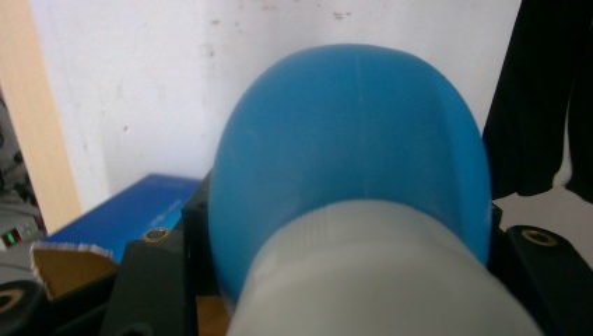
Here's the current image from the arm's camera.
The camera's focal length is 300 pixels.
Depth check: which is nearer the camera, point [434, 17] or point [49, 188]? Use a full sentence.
Depth-wise, of point [434, 17] and point [49, 188], the nearer is point [434, 17].

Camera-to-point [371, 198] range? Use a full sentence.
The depth of point [371, 198] is 7.6cm.

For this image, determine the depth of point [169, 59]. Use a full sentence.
Point [169, 59] appears at a camera distance of 33.4cm.

